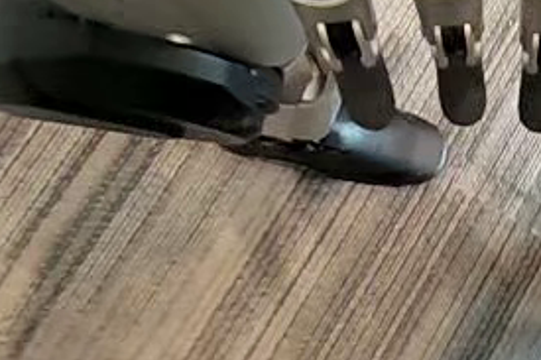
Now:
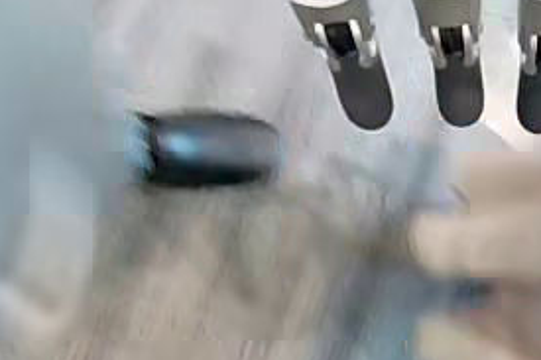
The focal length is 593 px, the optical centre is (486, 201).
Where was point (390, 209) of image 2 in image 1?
[538, 231]
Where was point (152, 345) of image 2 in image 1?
[273, 338]
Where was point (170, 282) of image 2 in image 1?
[303, 273]
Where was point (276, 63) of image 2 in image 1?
hidden
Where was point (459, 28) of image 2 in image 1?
on the gripper
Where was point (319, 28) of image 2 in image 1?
on the gripper
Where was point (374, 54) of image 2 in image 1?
on the gripper
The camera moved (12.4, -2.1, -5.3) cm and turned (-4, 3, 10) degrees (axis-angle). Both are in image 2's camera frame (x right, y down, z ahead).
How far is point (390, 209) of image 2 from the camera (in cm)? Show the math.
Match in image 1: (538, 231)
Lens distortion: small
Without the rotation = (538, 231) rotated by (4, -3, -10) degrees = (508, 183)
Shift in x = 508 - 390 = 118 px
Pixels from centre = 508 - 486 = 22 px
Depth = (focal length × move right - pixels from centre × move ahead) / shift = (593 × 12.4 - 22 × (-5.3)) / 118 = (7353.2 - (-116.6)) / 118 = 7469.8 / 118 = 63.3 cm
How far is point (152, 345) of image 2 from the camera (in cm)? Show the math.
Match in image 1: (273, 338)
Lens distortion: small
Without the rotation = (273, 338) rotated by (4, -3, -10) degrees = (265, 335)
Shift in x = 265 - 152 = 113 px
Pixels from centre = 265 - 486 = -221 px
Depth = (focal length × move right - pixels from centre × move ahead) / shift = (593 × 12.4 - (-221) × (-5.3)) / 113 = (7353.2 - 1171.3) / 113 = 6181.9 / 113 = 54.7 cm
